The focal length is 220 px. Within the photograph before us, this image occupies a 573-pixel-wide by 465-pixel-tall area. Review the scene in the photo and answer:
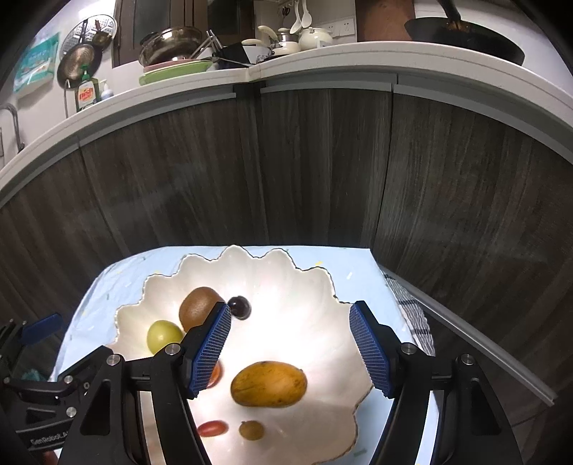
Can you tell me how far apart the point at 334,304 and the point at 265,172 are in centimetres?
46.1

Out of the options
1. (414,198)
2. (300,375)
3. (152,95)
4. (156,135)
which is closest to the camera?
(300,375)

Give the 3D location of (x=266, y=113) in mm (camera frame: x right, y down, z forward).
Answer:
(-56, -321, 460)

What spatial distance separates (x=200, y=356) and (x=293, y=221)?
1.708 ft

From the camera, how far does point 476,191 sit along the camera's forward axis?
199 mm

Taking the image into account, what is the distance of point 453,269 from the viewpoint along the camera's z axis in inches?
10.62

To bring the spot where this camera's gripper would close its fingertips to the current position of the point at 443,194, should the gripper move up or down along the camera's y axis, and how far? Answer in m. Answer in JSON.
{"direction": "up", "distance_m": 0.108}

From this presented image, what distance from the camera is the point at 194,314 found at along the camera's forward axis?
22.3 centimetres

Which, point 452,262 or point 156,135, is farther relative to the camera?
point 156,135

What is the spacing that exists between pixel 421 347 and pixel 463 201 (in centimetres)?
19.7

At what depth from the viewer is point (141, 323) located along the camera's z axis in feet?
0.71

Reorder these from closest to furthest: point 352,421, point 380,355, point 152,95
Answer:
1. point 380,355
2. point 352,421
3. point 152,95

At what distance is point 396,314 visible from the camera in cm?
25.2

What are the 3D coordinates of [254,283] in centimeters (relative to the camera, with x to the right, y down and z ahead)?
(-4.5, 4.6, 27.6)

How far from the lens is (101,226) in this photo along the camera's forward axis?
374 mm

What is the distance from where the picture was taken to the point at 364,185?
13.75 inches

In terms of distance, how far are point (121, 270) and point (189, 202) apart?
24.7cm

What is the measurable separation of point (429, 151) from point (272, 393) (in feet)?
1.10

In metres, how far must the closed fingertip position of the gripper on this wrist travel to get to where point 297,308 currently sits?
0.13

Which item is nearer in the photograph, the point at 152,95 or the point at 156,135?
the point at 152,95

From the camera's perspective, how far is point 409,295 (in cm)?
28.7

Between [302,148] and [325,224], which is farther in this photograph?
[325,224]

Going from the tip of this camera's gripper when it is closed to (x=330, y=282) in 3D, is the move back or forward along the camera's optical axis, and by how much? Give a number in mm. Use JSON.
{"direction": "forward", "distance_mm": 100}

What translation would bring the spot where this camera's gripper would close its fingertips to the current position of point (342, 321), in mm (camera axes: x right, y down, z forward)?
(51, 37, 75)

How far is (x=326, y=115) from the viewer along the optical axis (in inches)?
13.29

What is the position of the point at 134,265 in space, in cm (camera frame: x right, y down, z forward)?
(-30.6, 3.8, 35.6)
